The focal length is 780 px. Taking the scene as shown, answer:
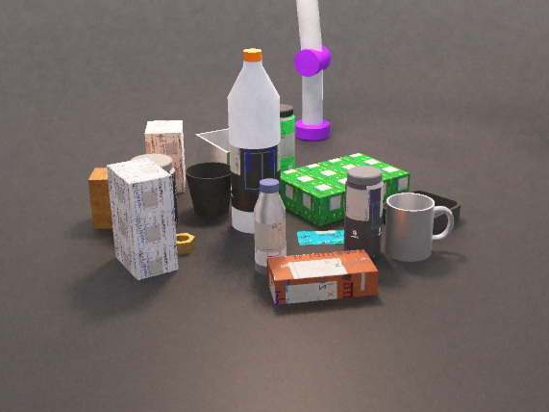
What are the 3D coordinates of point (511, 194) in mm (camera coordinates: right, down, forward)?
(468, -22, 1513)

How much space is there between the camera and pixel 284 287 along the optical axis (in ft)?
3.675

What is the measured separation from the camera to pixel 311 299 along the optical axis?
1.136m

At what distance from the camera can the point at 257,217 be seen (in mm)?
1188

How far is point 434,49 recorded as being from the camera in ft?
9.314

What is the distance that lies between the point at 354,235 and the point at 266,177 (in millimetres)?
189

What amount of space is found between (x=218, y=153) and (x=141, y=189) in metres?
0.401

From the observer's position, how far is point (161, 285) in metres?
1.191

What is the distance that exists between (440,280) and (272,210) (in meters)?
0.282

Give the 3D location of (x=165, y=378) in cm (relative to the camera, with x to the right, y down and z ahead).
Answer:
(-13.4, 21.4, 96.7)

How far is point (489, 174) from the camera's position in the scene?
162.0cm

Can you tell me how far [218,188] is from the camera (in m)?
1.402

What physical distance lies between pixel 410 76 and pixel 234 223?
4.126 feet

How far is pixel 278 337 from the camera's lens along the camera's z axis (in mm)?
1050

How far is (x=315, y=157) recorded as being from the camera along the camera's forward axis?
1734mm

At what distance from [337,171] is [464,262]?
1.119 feet

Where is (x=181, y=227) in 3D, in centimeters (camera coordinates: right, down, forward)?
(-16.6, 3.9, 138.9)
